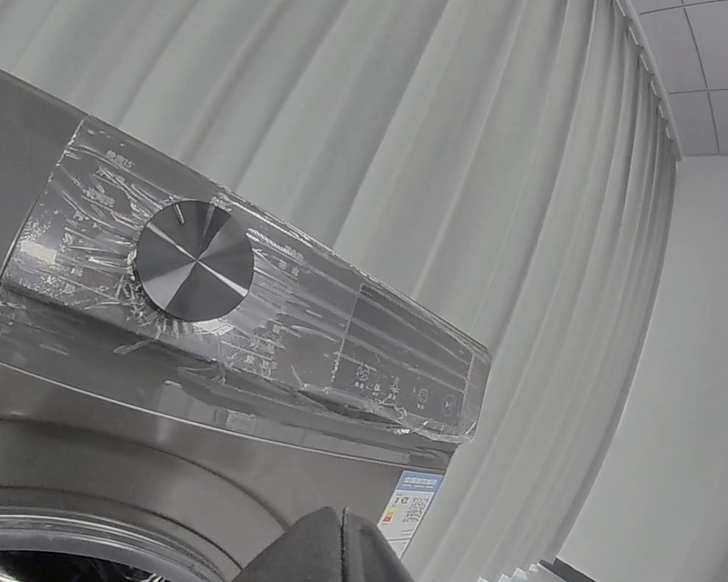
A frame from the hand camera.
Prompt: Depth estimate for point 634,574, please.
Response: Estimated at 62.8 in.

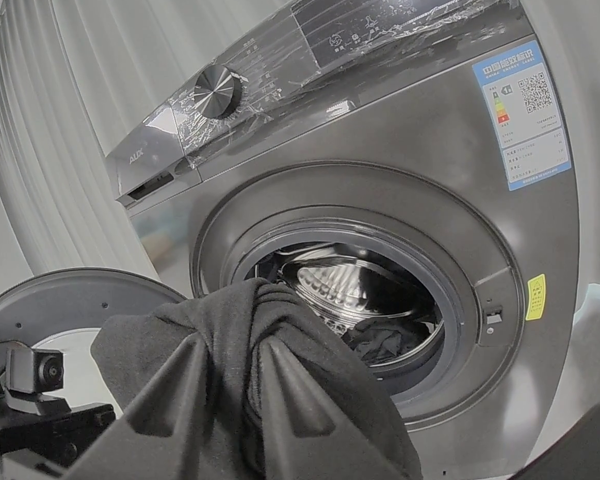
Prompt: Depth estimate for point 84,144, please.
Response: Estimated at 37.9 in.

